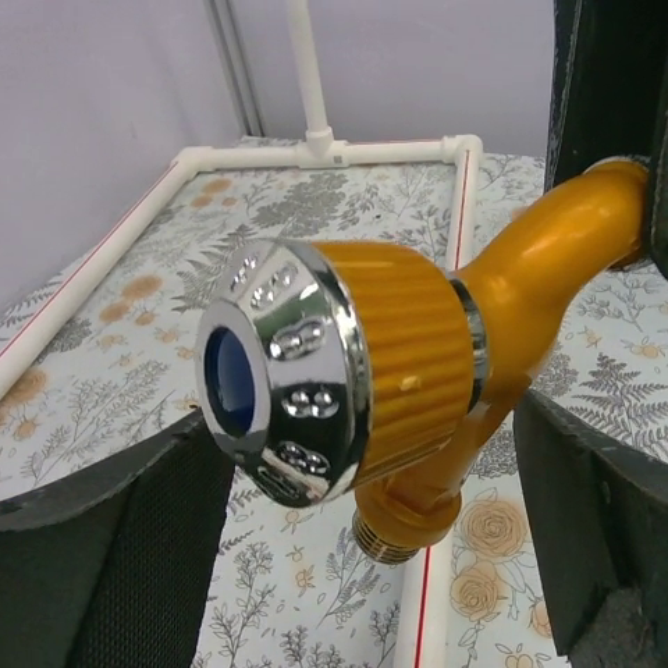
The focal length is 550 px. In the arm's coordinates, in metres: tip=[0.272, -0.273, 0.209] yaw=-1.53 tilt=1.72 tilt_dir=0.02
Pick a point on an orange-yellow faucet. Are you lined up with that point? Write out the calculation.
Orange-yellow faucet: at (361, 369)
Spot straight below the gripper: (436, 643)
Gap right in the picture ≈ 0.009 m (as if seen from straight overhead; perspective puts the point's pixel left of the landing spot)
Gap up in the picture ≈ -0.052 m (as if seen from straight overhead; perspective puts the point's pixel above the landing spot)
Picture right, in the arm's axes = (cos(yaw), sin(yaw)) = (cos(-1.53), sin(-1.53)) = (0.041, -0.999)
Picture up, in the arm's axes = (-sin(yaw), cos(yaw)) = (0.999, 0.041)
Move = gap right × picture right + gap up × picture up = 0.009 × (0.041, -0.999) + (-0.052) × (0.999, 0.041) = (-0.052, -0.011) m
Target = tip + move = (0.272, -0.273) + (-0.052, -0.011) = (0.220, -0.284) m
Distance to move = √((-0.052)² + (-0.011)²) = 0.053 m
Lined up (within 0.02 m)? 0.053 ≥ 0.02, so no
